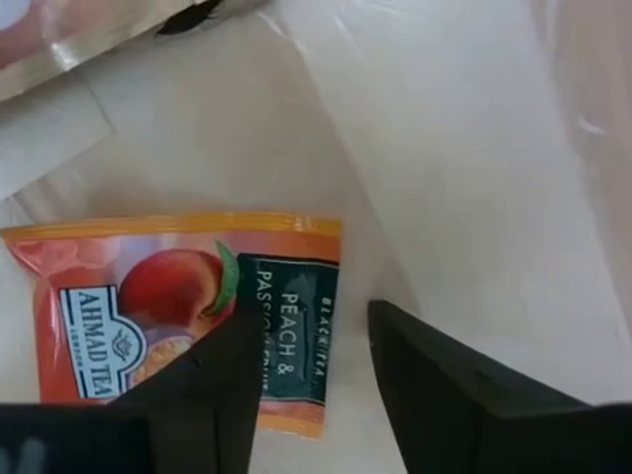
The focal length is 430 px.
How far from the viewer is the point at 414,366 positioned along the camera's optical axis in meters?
0.081

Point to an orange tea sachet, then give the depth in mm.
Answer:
(157, 328), 87 mm

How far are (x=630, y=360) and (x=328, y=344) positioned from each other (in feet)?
0.227

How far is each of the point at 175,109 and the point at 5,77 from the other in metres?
0.031

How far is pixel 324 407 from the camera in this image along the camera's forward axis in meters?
0.100

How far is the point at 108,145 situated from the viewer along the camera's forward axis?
0.252 feet

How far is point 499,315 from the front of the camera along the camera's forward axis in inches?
3.84

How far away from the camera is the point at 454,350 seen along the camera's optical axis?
0.078 metres

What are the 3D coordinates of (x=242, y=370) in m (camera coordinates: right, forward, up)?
(-0.013, 0.074, -0.023)

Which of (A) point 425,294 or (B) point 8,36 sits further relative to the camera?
(A) point 425,294

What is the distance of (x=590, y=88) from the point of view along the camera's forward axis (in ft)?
0.268

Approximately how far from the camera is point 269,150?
80mm

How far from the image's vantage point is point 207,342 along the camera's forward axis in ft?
0.257

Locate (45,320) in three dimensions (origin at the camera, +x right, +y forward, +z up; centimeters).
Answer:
(-5.7, 8.4, -1.8)

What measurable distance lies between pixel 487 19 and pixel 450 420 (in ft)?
0.221
